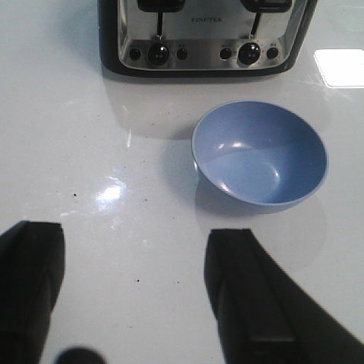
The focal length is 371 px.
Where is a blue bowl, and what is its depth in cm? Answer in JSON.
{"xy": [261, 154], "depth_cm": 43.3}
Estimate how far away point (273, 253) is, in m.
0.372
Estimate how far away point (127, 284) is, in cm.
35.3
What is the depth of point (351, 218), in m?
0.395
